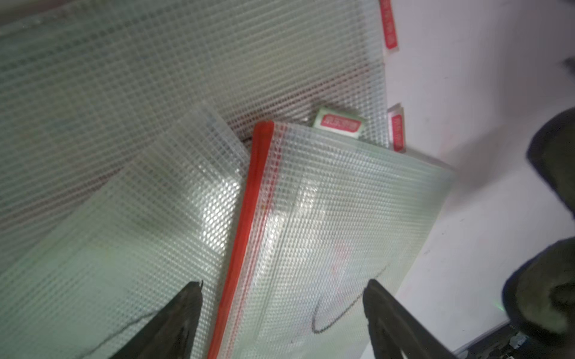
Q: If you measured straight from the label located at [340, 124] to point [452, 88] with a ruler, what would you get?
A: 8.2 cm
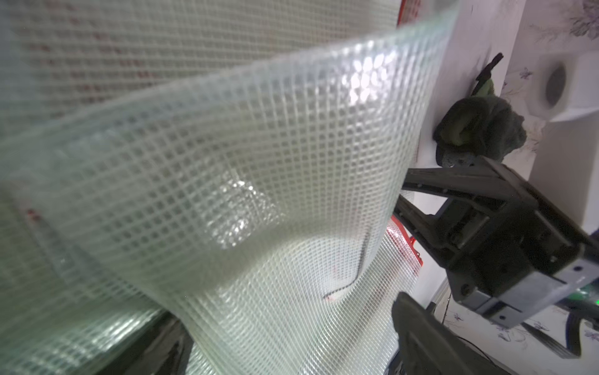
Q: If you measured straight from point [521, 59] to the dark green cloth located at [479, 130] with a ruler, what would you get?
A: 46.2 cm
